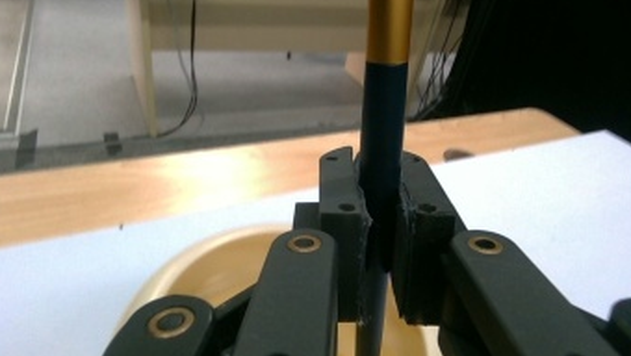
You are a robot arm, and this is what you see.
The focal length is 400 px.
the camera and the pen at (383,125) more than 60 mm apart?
yes
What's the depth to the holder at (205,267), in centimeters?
13.8
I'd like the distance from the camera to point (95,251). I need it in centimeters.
25.2
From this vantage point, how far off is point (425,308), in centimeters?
8.5
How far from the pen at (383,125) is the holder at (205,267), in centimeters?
8.4
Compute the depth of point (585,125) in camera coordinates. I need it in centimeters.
96.4
